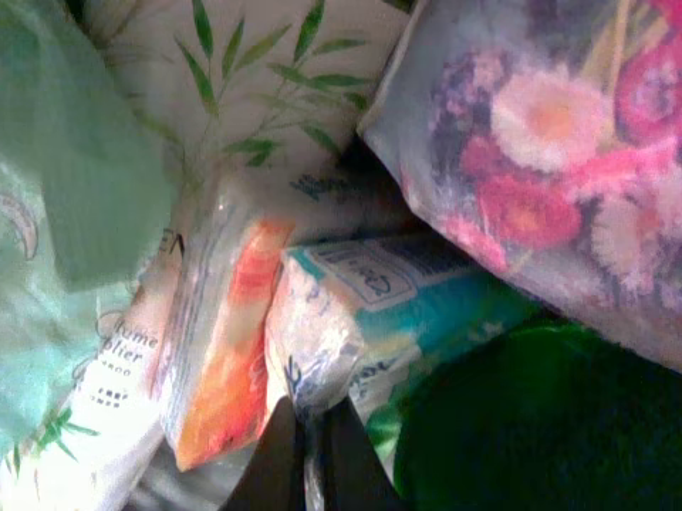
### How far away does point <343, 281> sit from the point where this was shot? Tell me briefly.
About 8.6 centimeters from the camera.

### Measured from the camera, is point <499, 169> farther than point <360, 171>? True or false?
false

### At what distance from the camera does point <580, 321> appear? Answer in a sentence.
Its depth is about 7.8 centimeters.

